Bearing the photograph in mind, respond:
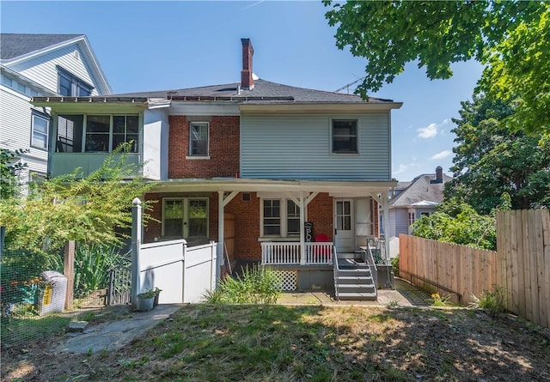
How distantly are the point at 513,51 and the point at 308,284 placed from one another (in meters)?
8.49

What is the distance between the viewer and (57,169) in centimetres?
1079

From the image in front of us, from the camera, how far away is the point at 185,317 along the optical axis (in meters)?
4.73

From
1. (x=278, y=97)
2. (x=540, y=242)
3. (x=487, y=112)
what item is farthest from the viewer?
(x=487, y=112)

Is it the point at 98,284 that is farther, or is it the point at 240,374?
the point at 98,284

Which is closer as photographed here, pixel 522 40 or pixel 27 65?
pixel 522 40

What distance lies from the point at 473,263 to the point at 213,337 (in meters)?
6.83

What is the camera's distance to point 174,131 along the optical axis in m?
12.1

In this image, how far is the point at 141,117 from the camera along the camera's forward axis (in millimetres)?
11016

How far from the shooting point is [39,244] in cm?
557

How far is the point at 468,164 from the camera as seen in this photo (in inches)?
712

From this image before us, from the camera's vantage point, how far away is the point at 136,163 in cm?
1084

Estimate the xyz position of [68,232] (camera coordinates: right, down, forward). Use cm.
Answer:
(-454, 91, 611)

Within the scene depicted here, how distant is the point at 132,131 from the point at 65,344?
29.9ft

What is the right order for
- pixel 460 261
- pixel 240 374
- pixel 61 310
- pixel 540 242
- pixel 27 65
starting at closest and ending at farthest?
pixel 240 374 < pixel 540 242 < pixel 61 310 < pixel 460 261 < pixel 27 65

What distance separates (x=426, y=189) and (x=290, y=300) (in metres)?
25.0

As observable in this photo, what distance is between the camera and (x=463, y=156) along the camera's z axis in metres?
18.7

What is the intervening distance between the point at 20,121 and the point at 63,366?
16.7 metres

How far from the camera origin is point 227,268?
10.1 meters

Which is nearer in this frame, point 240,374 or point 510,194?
point 240,374

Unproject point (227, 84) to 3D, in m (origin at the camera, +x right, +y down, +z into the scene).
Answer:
(-2.72, -6.08, 15.87)

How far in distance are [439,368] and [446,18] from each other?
5774mm

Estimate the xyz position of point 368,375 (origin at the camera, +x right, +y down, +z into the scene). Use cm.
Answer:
(103, 204, 307)
